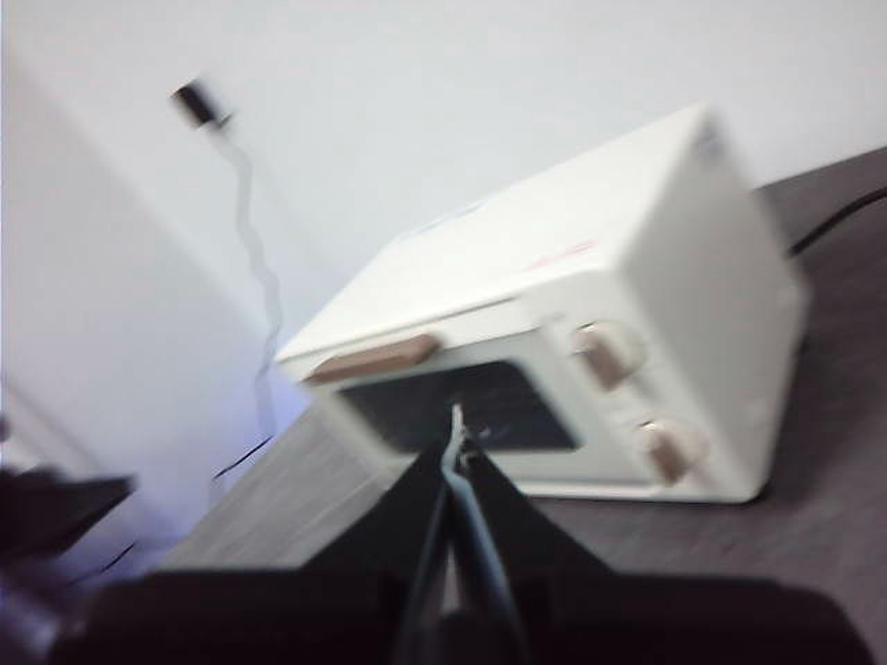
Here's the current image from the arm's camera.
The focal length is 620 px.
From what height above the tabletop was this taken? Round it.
32 cm

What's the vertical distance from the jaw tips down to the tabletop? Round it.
26 cm

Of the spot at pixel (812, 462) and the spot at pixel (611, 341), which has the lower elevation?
The spot at pixel (812, 462)

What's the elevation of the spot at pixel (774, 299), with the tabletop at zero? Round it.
7 cm

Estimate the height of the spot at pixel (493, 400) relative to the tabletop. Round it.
12 cm

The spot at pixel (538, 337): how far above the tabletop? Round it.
17 cm

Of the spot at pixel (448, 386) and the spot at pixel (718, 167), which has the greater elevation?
The spot at pixel (718, 167)

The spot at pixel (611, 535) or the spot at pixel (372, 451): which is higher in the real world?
The spot at pixel (372, 451)

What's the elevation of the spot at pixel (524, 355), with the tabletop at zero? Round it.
16 cm

